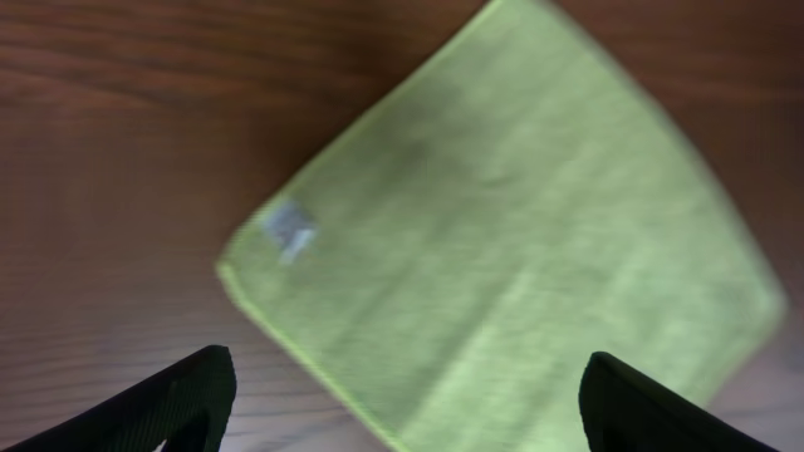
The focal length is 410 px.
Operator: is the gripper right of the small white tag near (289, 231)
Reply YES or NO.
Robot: YES
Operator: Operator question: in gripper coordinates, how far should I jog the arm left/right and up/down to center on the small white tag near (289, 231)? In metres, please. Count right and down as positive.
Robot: [-0.064, 0.031]
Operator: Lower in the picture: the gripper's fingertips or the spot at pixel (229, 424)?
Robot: the spot at pixel (229, 424)
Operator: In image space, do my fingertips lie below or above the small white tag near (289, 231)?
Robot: below
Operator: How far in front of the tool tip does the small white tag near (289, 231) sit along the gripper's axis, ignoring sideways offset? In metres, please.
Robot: 0.134
